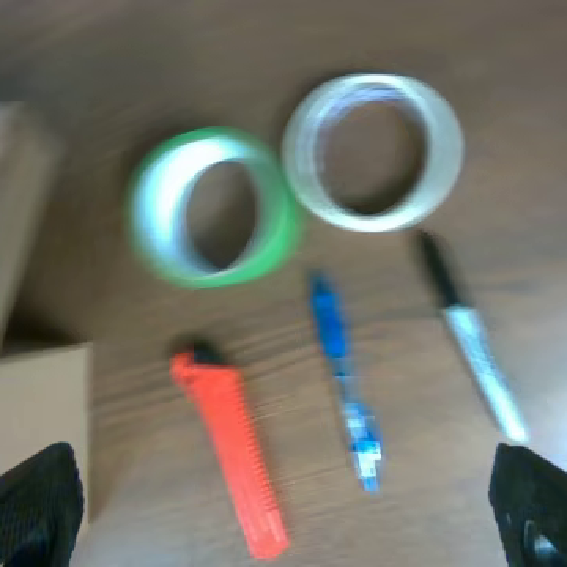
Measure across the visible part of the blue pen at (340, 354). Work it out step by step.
Physical size: about 14.5 cm
Opposite edges: (318, 272), (377, 491)
Size in pixels = sqrt((377 - 318)^2 + (491 - 272)^2) = 227 px
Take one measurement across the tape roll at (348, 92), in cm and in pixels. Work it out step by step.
Physical size: about 9.1 cm
Opposite edges: (373, 74), (373, 230)
Size in pixels = 230 - 74 = 156 px
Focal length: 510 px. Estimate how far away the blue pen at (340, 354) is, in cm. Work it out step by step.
Depth = focal length * physical size / size in pixels = 510 * 14.5 / 227 = 32.6 cm
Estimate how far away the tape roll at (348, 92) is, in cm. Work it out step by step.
Depth = focal length * physical size / size in pixels = 510 * 9.1 / 156 = 29.8 cm
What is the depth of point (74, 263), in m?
0.364
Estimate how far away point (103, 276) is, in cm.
36.0
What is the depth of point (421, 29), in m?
0.316
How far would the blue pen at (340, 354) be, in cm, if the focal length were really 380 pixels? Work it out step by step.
Depth = focal length * physical size / size in pixels = 380 * 14.5 / 227 = 24.3 cm
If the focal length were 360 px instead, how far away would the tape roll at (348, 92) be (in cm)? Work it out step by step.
Depth = focal length * physical size / size in pixels = 360 * 9.1 / 156 = 21.0 cm
